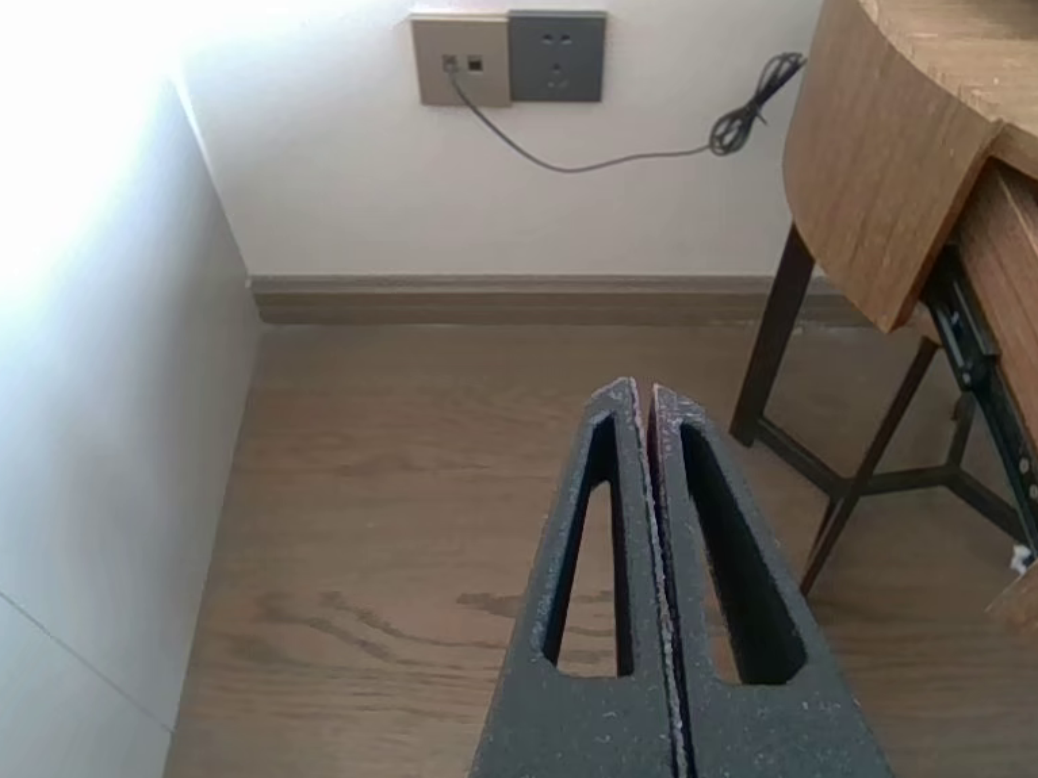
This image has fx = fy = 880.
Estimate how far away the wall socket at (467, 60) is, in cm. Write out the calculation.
Physical size ~ 8.6 cm
Edges: (416, 60), (509, 60)
Size in the image = 509 - 416 = 93 px
Depth = focal length * physical size / size in the image = 880 * 8.6 / 93 = 81.4 cm
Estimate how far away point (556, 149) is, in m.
0.903
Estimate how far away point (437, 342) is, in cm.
109.3
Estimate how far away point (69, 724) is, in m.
0.647
